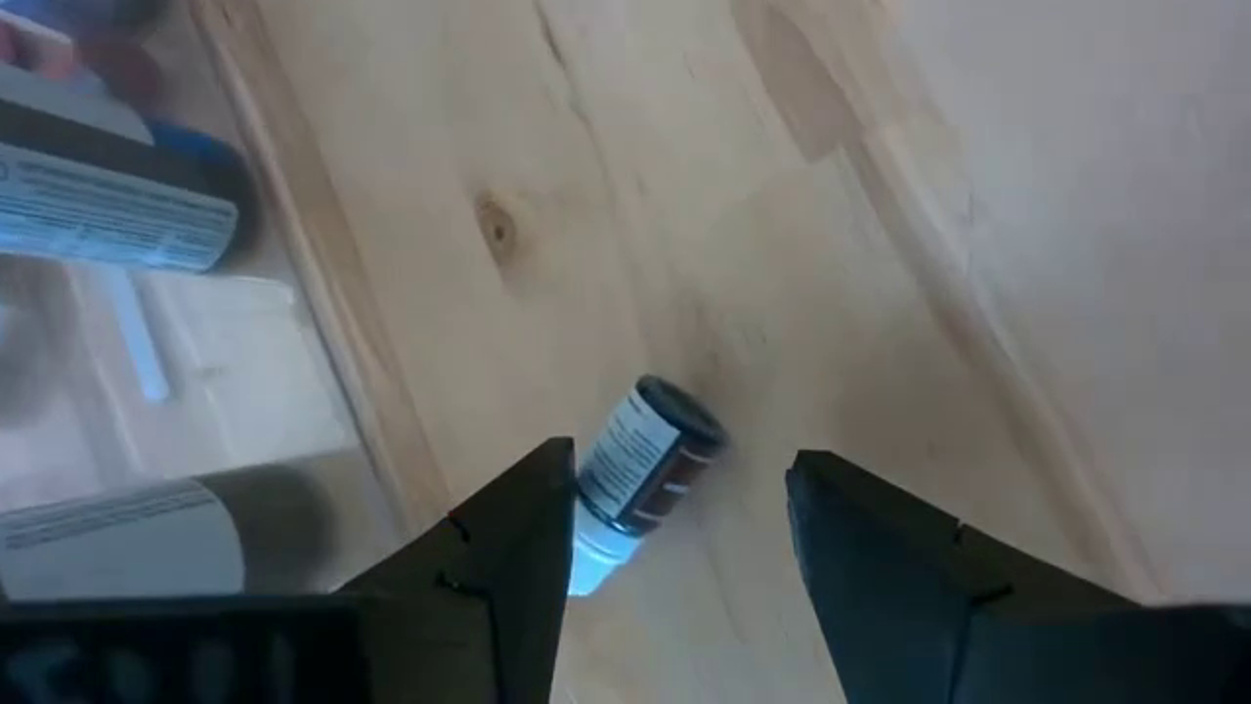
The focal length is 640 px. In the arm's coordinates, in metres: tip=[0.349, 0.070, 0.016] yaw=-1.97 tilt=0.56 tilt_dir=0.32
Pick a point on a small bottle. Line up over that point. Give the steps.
Small bottle: at (661, 440)
Spot straight below the gripper: (689, 468)
Error right in the picture ≈ -0.002 m
Error up in the picture ≈ 0.006 m
Picture right, in the arm's axes = (cos(yaw), sin(yaw)) = (cos(-1.97), sin(-1.97)) = (-0.389, -0.921)
Picture up, in the arm's axes = (-sin(yaw), cos(yaw)) = (0.921, -0.389)
Move = error right * picture right + error up * picture up = -0.002 * (-0.389, -0.921) + 0.006 * (0.921, -0.389) = (0.006, 0.000) m
Target = tip + move = (0.349, 0.070) + (0.006, 0.000) = (0.355, 0.070) m
Distance to move = sqrt(0.006^2 + 0.000^2) = 0.006 m
Already lined up (within 0.02 m)? 0.006 < 0.02, so yes
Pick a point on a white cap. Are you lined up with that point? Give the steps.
White cap: at (606, 548)
Spot straight below the gripper: (689, 468)
Error right in the picture ≈ -0.014 m
Error up in the picture ≈ -0.013 m
Picture right, in the arm's axes = (cos(yaw), sin(yaw)) = (cos(-1.97), sin(-1.97)) = (-0.389, -0.921)
Picture up, in the arm's axes = (-sin(yaw), cos(yaw)) = (0.921, -0.389)
Move = error right * picture right + error up * picture up = -0.014 * (-0.389, -0.921) + (-0.013) * (0.921, -0.389) = (-0.007, 0.018) m
Target = tip + move = (0.349, 0.070) + (-0.007, 0.018) = (0.342, 0.088) m
Distance to move = sqrt((-0.007)^2 + 0.018^2) = 0.019 m
Lined up (within 0.02 m)? 0.019 < 0.02, so yes
